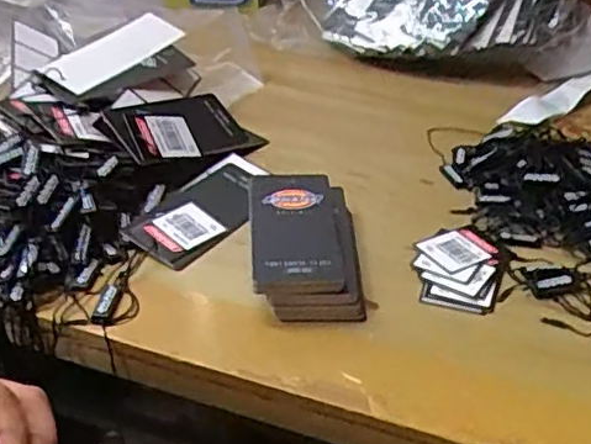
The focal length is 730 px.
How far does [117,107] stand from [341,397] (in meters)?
0.268

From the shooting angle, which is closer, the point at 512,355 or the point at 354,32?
the point at 512,355

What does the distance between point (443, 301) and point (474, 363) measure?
5.3 cm

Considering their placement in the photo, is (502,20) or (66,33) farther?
(502,20)

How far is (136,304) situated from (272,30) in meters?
0.412

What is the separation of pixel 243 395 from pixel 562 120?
0.377m

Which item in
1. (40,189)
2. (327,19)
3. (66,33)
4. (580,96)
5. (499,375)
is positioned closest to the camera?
(499,375)

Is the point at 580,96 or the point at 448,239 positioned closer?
the point at 448,239

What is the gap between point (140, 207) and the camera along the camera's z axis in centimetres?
47.1

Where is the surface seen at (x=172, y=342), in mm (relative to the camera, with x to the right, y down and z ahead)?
(-65, 63, 380)

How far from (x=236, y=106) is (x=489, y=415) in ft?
1.146

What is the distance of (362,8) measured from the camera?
0.685m

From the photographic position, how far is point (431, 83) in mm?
647

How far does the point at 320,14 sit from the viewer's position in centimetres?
72.2

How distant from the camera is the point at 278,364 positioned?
0.372 m

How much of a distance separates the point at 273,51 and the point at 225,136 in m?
0.215

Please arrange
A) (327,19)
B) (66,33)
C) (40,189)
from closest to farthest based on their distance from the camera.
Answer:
(40,189), (66,33), (327,19)

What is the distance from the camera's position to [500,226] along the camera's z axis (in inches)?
18.76

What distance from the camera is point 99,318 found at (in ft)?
1.297

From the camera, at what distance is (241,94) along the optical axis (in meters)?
0.644

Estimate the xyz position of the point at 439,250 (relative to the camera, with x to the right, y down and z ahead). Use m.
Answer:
(0.089, 0.018, 0.449)

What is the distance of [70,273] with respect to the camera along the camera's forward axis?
1.376ft

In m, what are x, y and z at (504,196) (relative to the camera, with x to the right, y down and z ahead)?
(0.140, -0.017, 0.489)
